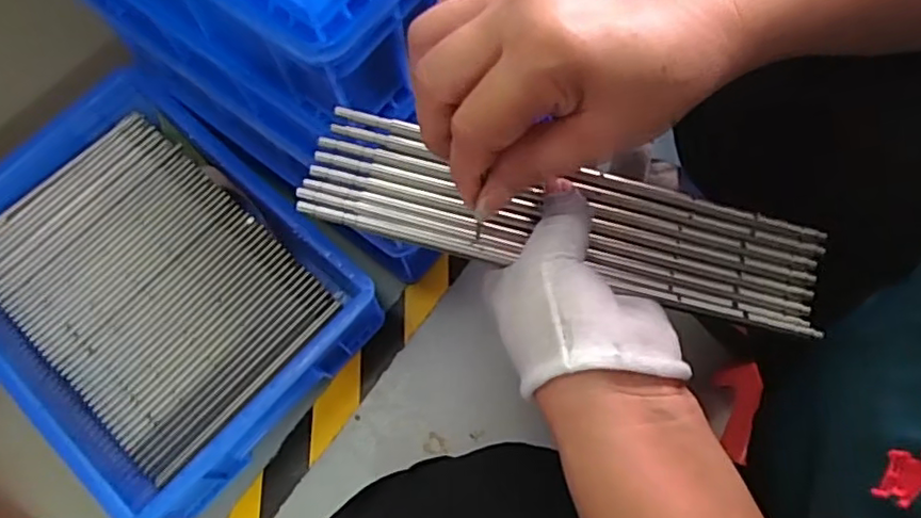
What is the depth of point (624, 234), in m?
0.314
